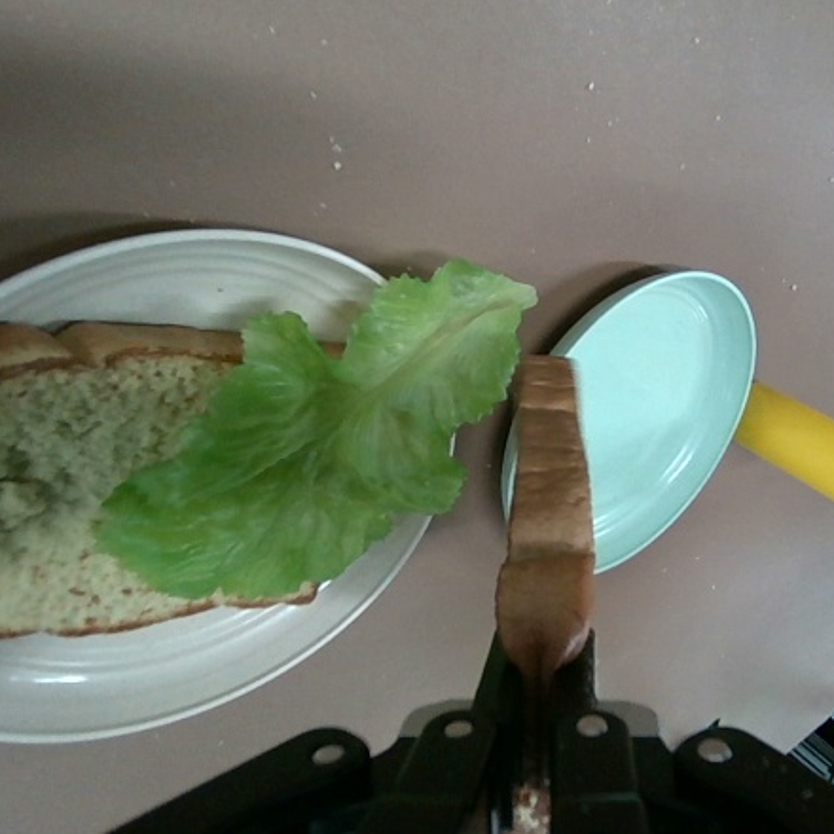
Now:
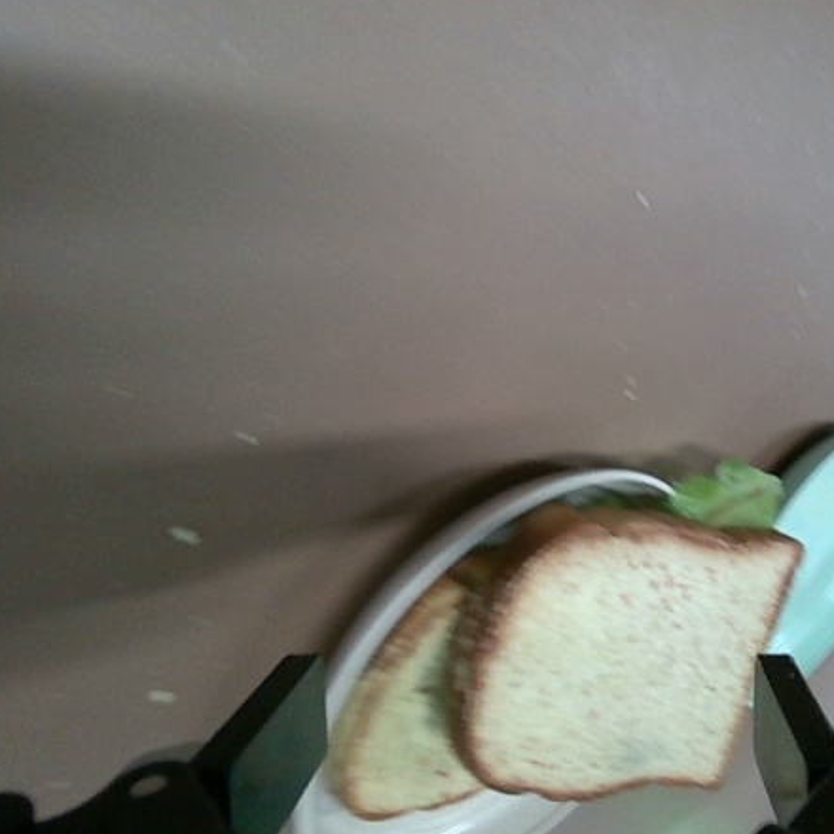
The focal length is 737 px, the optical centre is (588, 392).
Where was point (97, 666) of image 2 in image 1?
out of view
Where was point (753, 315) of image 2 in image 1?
[519, 98]
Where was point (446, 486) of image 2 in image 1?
[40, 229]
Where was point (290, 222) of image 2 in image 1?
out of view
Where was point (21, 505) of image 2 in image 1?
out of view
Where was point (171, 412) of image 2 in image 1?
out of view
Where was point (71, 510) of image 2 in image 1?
out of view
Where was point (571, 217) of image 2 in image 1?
out of view
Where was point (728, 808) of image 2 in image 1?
hidden
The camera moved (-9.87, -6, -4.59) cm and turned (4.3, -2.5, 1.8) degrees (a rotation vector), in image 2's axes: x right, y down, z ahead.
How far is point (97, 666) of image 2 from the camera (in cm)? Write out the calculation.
In image 1: out of view, so can't triangulate
Depth by eye ≈ 20.3 cm
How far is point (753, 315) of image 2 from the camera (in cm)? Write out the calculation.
In image 1: (519, 98)
Lens distortion: small
Corrected for the turn = (519, 98) rotated by (-4.3, 2.5, -1.8) degrees = (545, 163)
Shift in x = 545 - 753 = -208 px
Pixels from centre = 545 - 588 = -43 px
Depth = (focal length * move right - pixels from centre * move ahead) / shift = (737 * (-9.87) - (-43) * (-4.59)) / (-208) = (-7274.19 - 197.37) / (-208) = -7471.56 / (-208) = 35.9 cm
